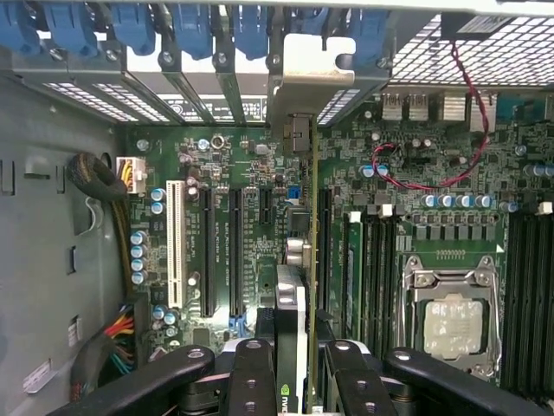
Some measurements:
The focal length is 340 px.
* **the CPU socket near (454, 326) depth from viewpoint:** 24.6 centimeters
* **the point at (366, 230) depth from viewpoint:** 24.0 centimeters
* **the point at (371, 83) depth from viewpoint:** 13.7 centimeters
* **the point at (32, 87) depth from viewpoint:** 14.1 centimeters
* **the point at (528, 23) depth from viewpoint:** 12.7 centimeters
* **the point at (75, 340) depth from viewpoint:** 18.3 centimeters
